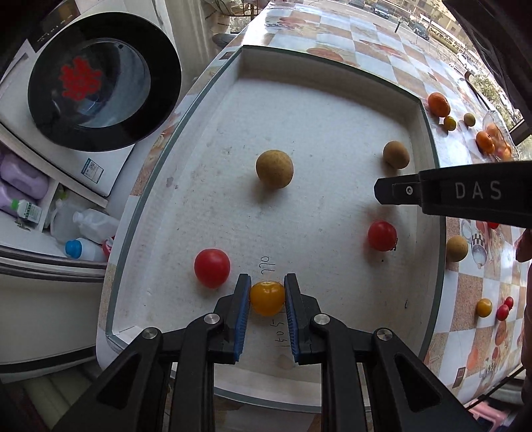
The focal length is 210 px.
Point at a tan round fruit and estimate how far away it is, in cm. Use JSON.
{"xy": [274, 169], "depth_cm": 12.8}
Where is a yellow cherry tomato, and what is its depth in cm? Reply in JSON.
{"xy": [267, 297], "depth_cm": 11.2}
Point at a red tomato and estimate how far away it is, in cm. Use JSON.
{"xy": [212, 268], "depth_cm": 11.6}
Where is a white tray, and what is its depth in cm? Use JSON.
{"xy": [319, 80], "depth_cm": 18.1}
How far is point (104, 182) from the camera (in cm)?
64.9
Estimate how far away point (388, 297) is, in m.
0.130
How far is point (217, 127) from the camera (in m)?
0.164
